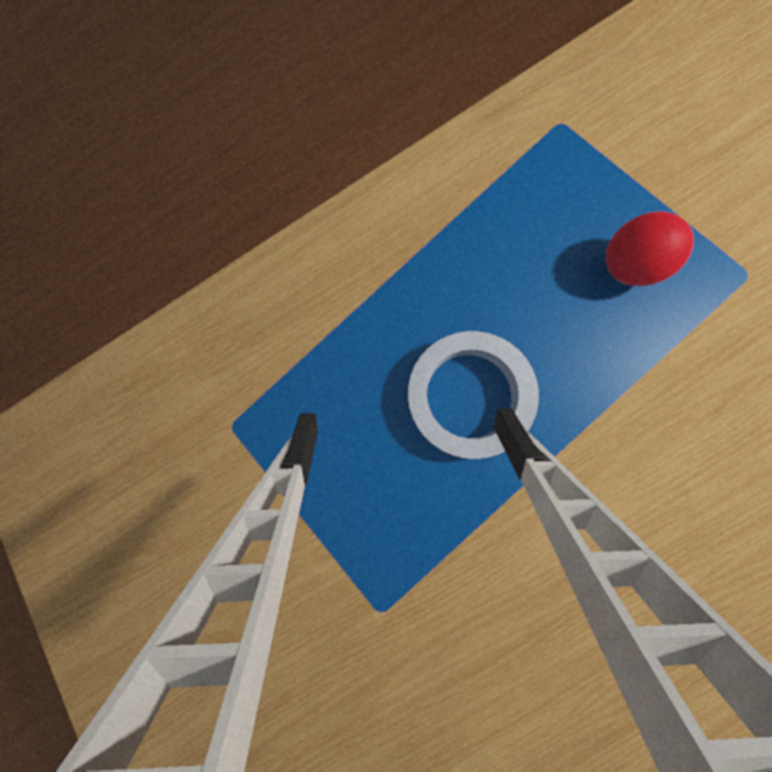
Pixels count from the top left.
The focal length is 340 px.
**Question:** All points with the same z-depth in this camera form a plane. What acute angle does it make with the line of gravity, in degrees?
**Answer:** 81

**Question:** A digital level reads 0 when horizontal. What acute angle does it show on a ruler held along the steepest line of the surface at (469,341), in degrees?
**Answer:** 0

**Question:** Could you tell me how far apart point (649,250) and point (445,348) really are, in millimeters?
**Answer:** 167

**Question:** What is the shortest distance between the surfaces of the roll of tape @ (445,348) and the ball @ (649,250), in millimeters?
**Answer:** 103

